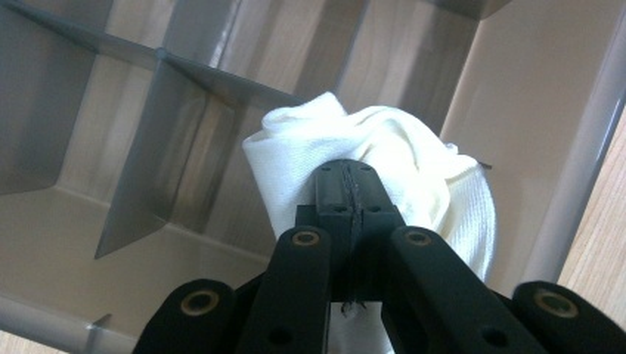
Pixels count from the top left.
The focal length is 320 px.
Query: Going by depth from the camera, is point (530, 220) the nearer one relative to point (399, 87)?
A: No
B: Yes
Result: B
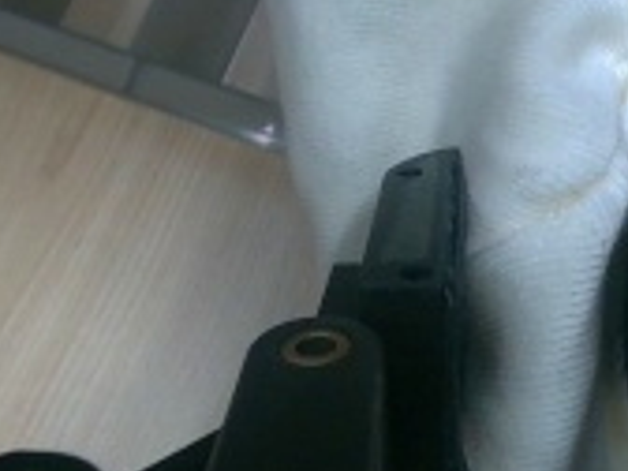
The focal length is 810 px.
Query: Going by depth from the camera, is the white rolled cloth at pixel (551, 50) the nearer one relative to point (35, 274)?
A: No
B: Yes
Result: B
